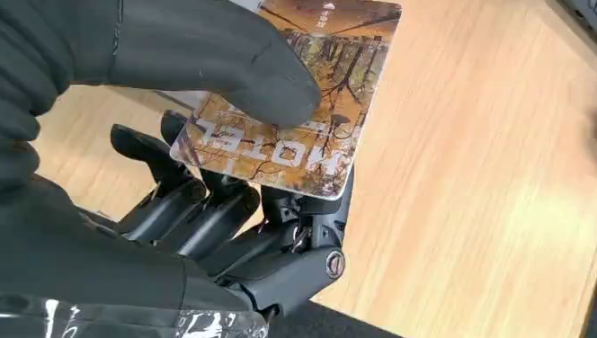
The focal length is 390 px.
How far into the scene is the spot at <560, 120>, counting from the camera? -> 41.0 centimeters
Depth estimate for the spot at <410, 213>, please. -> 33.3 centimeters
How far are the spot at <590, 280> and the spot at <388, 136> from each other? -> 32.3 centimeters
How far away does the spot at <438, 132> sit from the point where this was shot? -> 34.2 centimeters
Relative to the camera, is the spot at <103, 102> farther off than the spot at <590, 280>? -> No
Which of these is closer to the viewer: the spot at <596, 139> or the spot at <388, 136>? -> The spot at <388, 136>
